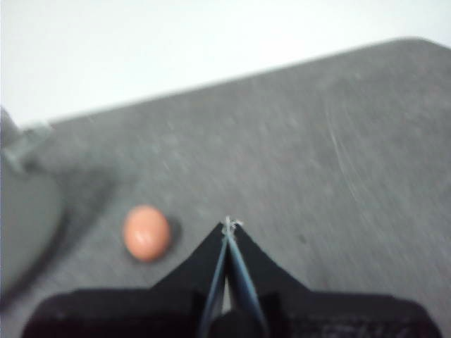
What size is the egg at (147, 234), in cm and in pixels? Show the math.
True size ≈ 5.9 cm
Opposite edges: (147, 205), (147, 262)
Size in the image = 262 - 205 = 57 px
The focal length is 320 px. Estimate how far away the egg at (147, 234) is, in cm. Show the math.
Distance from the camera = focal length * true size / size in the image = 320 * 5.9 / 57 = 33.1 cm
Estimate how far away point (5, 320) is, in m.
0.29
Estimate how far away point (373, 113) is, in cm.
46.2
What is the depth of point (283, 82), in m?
0.65
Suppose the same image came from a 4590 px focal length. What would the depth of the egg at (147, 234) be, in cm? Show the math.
Distance from the camera = focal length * true size / size in the image = 4590 * 5.9 / 57 = 475.1 cm
